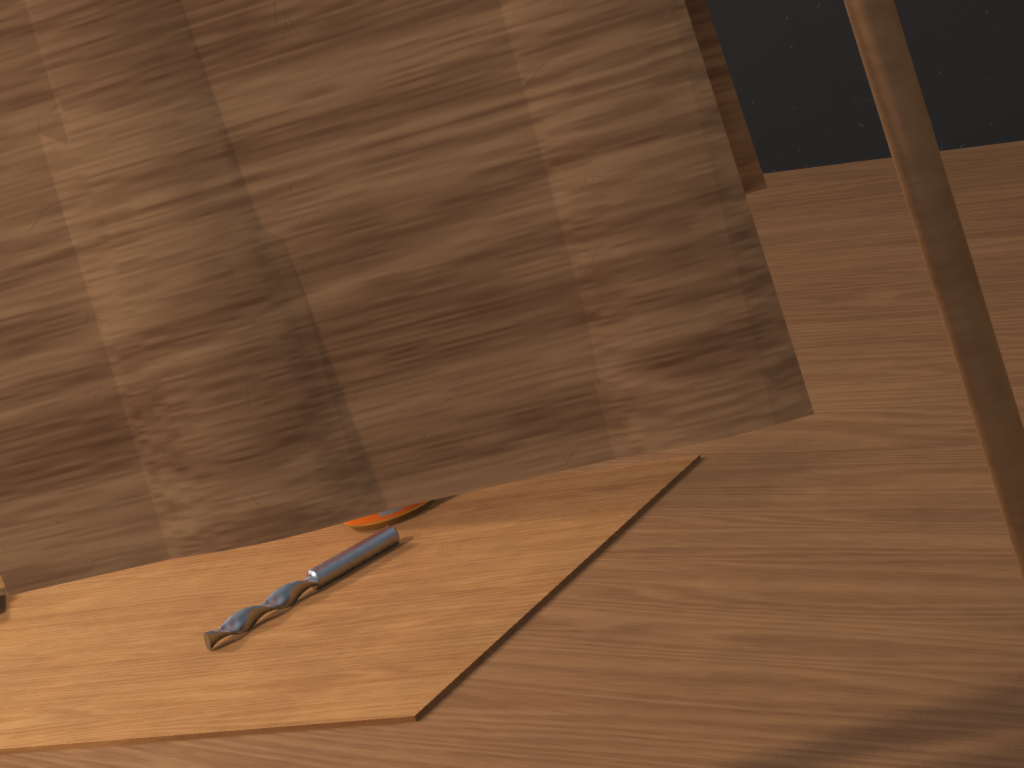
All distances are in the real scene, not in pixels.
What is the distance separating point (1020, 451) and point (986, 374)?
0.083 feet

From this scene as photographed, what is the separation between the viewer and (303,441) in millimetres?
802

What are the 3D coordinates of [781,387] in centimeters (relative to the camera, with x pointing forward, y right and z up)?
(75.0, 7.7, -0.1)

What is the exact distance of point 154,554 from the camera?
2.743ft

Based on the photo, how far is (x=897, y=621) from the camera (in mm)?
965

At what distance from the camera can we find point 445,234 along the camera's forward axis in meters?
0.77

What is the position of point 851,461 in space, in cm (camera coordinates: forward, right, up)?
(115.9, 15.1, -3.4)

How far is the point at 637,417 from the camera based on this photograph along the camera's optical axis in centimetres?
76.6

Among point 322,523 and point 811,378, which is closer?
point 322,523

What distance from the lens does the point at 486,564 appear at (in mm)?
1186

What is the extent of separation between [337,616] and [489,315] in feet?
1.44

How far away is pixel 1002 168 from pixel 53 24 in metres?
0.92

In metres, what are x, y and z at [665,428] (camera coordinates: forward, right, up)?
(0.763, 0.045, -0.013)

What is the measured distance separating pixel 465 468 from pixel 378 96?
0.381 ft

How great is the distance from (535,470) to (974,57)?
0.94m

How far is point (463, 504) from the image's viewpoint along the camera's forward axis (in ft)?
4.23

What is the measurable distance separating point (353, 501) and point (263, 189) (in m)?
0.10

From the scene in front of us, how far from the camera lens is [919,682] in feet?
2.97

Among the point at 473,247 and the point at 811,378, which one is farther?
the point at 811,378

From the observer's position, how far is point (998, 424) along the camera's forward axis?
744 mm
